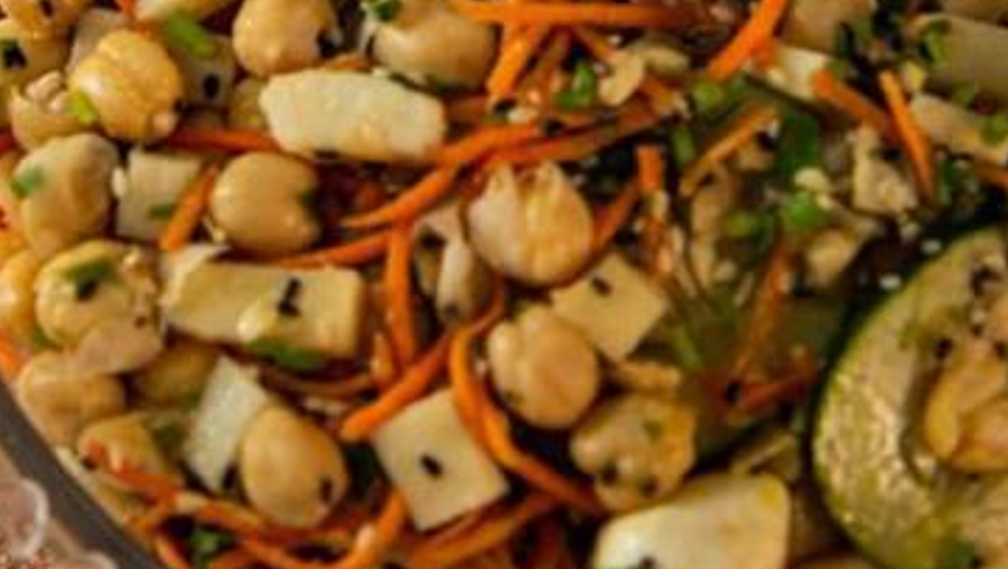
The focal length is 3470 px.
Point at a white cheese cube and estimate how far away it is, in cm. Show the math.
Pixel: (438, 463)
Opposite edges: (401, 410), (471, 511)
Span in pixels = sqrt((471 - 401)^2 + (511 - 410)^2) = 123 px
True span: about 1.2 cm
Distance = focal length * true span / span in pixels = 3470 * 1.2 / 123 = 33.9 cm
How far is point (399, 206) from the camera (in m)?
0.334
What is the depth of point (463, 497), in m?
0.327
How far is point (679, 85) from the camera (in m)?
0.335
